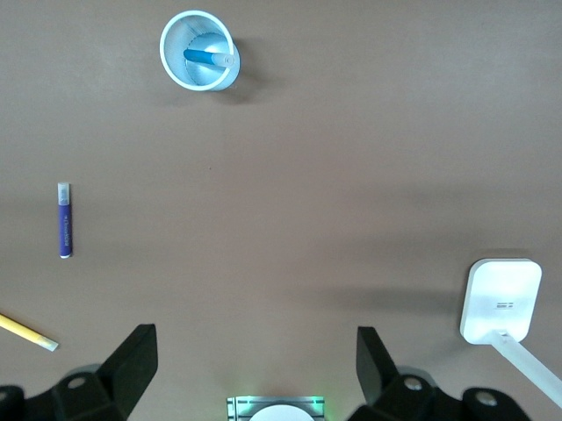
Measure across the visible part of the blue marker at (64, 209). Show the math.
Actual size ≈ 13.1 cm
Edge pixels: (64, 182), (66, 258)
Size in pixels = √((66 - 64)² + (258 - 182)²) = 76 px
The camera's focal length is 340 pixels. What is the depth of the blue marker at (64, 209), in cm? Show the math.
Distance = focal length × actual size / size in pixels = 340 × 13.1 / 76 = 58.6 cm
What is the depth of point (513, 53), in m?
0.49
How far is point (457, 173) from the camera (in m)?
0.54
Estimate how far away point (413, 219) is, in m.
0.57
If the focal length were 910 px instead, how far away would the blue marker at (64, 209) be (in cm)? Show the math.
Distance = focal length × actual size / size in pixels = 910 × 13.1 / 76 = 156.9 cm
